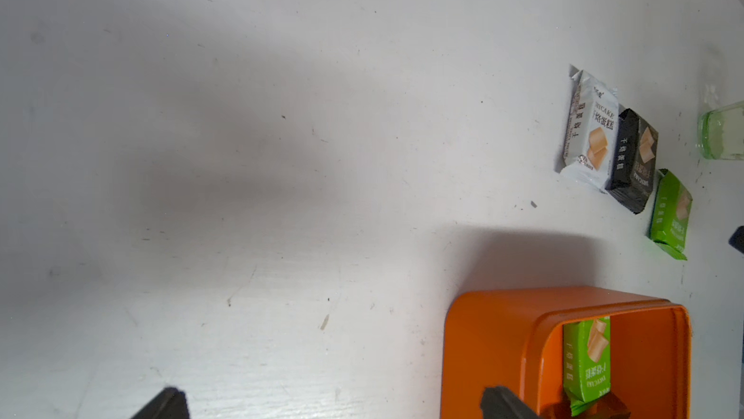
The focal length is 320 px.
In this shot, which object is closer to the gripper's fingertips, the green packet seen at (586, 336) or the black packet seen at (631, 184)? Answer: the green packet
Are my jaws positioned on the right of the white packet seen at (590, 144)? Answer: no
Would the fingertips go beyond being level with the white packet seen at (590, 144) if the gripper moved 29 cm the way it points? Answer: yes
